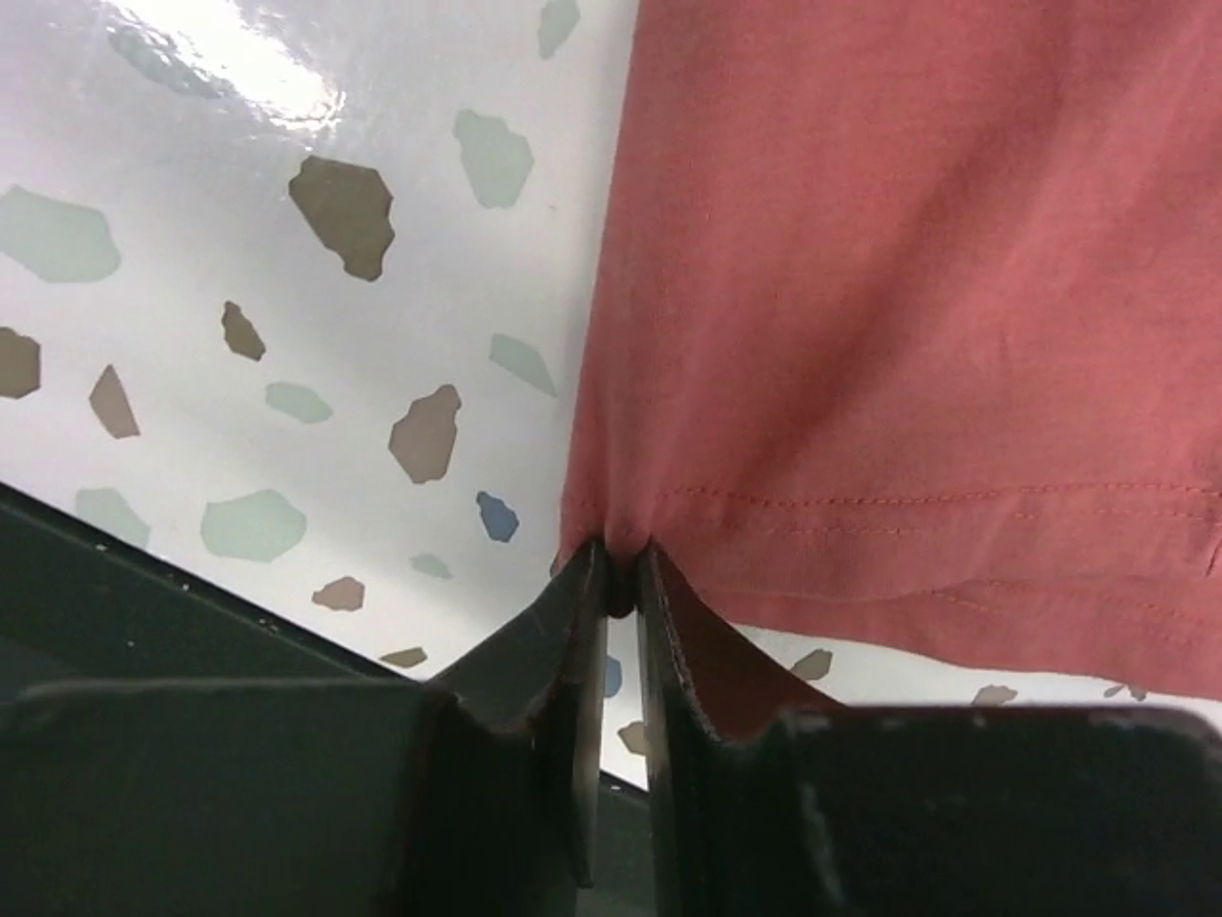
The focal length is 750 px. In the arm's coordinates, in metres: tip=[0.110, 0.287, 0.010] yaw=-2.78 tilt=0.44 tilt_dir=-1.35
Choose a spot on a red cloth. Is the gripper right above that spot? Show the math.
Red cloth: pixel (917, 249)
Where the gripper would land: (619, 560)
Error right in the picture ~ 0.050 m
Error up in the picture ~ 0.060 m
Picture right, in the arm's axes = (cos(yaw), sin(yaw)) = (cos(-2.78), sin(-2.78)) = (-0.935, -0.354)
Picture up, in the arm's axes = (-sin(yaw), cos(yaw)) = (0.354, -0.935)
Move = error right * picture right + error up * picture up = 0.050 * (-0.935, -0.354) + 0.060 * (0.354, -0.935) = (-0.026, -0.074) m
Target = tip + move = (0.110, 0.287) + (-0.026, -0.074) = (0.084, 0.213) m
Length of the move = sqrt((-0.026)**2 + (-0.074)**2) = 0.078 m
Lined up (within 0.02 m)? 0.078 >= 0.02, so no
